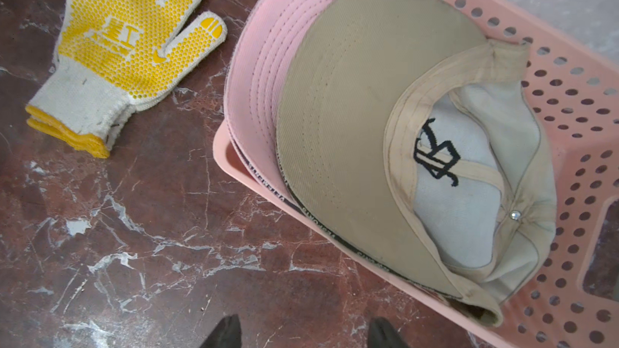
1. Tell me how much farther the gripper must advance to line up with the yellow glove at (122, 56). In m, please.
0.200 m
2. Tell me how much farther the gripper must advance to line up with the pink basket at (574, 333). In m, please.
0.057 m
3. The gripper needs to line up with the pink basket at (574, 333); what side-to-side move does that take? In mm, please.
right by 195 mm
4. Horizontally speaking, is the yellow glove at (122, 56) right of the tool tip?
no
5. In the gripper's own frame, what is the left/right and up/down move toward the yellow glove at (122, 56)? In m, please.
left by 0.171 m; up by 0.080 m
